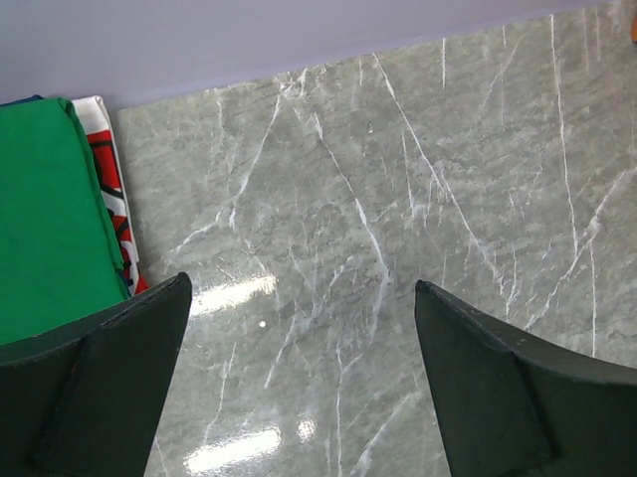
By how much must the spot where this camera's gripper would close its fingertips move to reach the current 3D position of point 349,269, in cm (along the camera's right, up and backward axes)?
(4.2, -1.4, -28.5)

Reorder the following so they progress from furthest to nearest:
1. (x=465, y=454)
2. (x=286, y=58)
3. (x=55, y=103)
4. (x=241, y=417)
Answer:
(x=286, y=58)
(x=241, y=417)
(x=55, y=103)
(x=465, y=454)

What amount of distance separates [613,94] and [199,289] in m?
0.559

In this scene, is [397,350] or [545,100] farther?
[545,100]

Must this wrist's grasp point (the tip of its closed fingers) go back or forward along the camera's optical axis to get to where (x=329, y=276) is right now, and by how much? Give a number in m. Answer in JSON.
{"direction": "forward", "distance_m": 0.282}

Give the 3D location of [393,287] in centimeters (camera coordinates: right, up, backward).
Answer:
(8.6, -5.2, -43.6)

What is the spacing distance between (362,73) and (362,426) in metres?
0.403

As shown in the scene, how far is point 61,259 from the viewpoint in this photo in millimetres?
331

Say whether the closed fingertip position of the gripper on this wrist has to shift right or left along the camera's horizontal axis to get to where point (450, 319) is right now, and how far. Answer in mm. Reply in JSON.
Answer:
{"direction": "right", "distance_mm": 44}

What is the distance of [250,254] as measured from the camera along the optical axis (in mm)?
427

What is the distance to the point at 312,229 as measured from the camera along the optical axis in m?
0.436

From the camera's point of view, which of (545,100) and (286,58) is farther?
(545,100)

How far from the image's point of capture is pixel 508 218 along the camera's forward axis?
1.497 feet

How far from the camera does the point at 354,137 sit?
45.3 cm

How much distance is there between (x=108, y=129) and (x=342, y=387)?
36.8 cm

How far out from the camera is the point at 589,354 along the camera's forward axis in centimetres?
44.5

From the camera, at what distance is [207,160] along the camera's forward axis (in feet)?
1.429

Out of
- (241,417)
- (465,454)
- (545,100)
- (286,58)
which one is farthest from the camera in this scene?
(545,100)

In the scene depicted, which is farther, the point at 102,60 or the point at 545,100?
the point at 545,100

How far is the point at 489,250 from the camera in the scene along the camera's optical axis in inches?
17.71

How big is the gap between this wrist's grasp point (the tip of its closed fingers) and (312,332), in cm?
28.5

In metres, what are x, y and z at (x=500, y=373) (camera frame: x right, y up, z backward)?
(0.038, -0.028, -0.081)

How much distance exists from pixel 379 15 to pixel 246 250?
0.942 feet

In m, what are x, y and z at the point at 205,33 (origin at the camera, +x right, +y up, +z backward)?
(-0.106, 0.198, -0.368)

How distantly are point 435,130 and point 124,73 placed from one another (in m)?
0.344

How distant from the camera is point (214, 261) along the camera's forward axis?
16.66 inches

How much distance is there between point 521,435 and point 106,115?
454 millimetres
